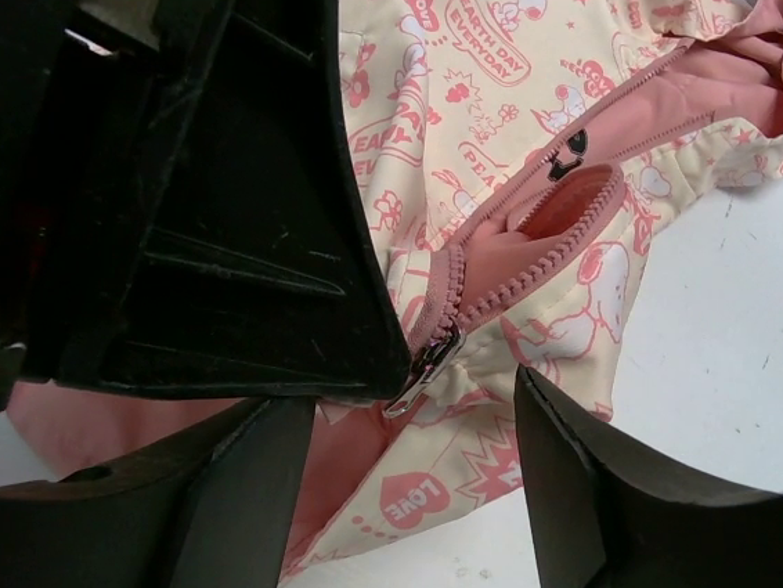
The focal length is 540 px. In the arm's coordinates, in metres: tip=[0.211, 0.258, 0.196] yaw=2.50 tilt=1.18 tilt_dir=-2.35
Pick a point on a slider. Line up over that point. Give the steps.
Slider: at (419, 372)
Going straight down, the gripper lands at: (413, 379)
Gap right in the image ~ 0.002 m
Gap up in the image ~ 0.001 m
Image right, in the arm's axes = (cos(yaw), sin(yaw)) = (cos(2.50), sin(2.50)) = (-0.801, 0.598)
Image up, in the arm's axes = (-sin(yaw), cos(yaw)) = (-0.598, -0.801)
Move = gap right * image right + gap up * image up = 0.002 * (-0.801, 0.598) + 0.001 * (-0.598, -0.801) = (-0.002, 0.000) m
New position = tip + move = (0.211, 0.258) + (-0.002, 0.000) = (0.209, 0.258) m
Distance to move = sqrt((-0.002)**2 + 0.000**2) = 0.002 m
Lined up before the move (within 0.02 m)? 0.002 < 0.02, so yes
